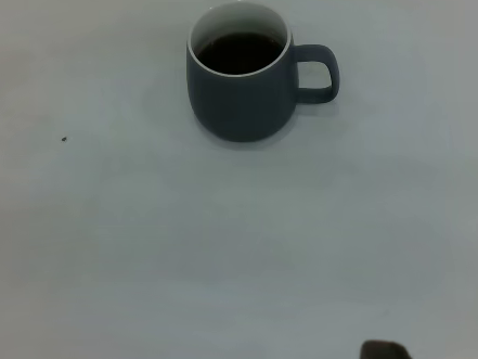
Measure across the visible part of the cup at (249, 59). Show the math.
Actual size: about 10.9 cm
Opposite edges: (218, 5), (286, 122)
Apparent size = sqrt((286 - 218)^2 + (122 - 5)^2) = 135 px
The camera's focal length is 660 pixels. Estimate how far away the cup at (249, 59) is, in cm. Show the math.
Distance from the camera = focal length * actual size / apparent size = 660 * 10.9 / 135 = 53.3 cm
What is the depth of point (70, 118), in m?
0.573
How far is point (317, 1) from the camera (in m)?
0.624
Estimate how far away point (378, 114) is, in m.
0.562
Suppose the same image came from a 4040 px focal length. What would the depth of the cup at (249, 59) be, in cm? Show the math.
Distance from the camera = focal length * actual size / apparent size = 4040 * 10.9 / 135 = 326.2 cm
